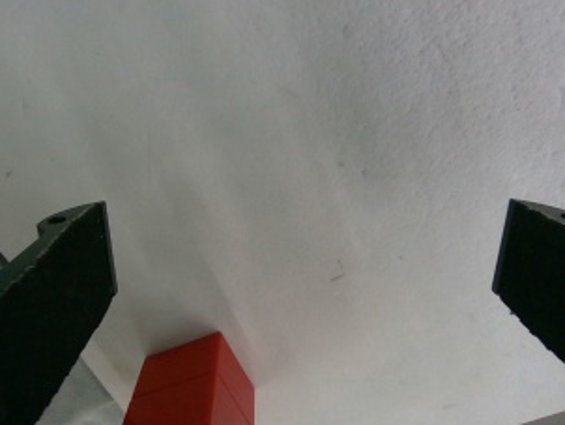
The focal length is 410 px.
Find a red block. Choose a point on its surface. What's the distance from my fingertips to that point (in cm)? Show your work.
Where the fingertips would meet: pixel (291, 223), depth ≈ 11.2 cm
Red block: pixel (191, 384), depth ≈ 12.7 cm
Ahead = object depth - fingertip depth = 12.7 - 11.2 = 1.5 cm
Right of the fingertips ≈ -3.0 cm
Down from the fingertips ≈ 5.1 cm
Total distance = sqrt(ahead^2 + right^2 + down^2) = sqrt(1.5^2 + (-3.0)^2 + 5.1^2) = 6.1 cm
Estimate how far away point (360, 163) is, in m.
0.12
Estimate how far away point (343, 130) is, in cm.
12.1
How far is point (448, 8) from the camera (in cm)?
11.0
